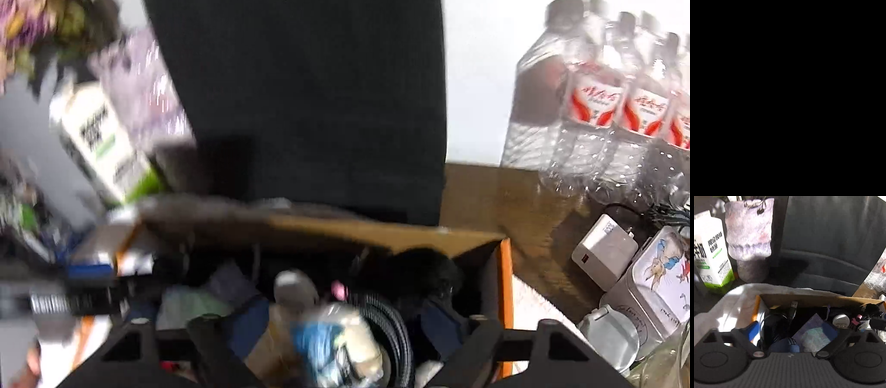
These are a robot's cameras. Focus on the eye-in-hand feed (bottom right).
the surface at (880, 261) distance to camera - 12 inches
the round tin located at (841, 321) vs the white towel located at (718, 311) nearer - the white towel
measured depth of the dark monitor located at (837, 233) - 8 inches
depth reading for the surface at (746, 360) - 2 inches
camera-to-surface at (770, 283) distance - 13 inches
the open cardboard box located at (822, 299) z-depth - 8 inches
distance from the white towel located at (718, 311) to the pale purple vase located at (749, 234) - 6 inches
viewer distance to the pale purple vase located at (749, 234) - 8 inches
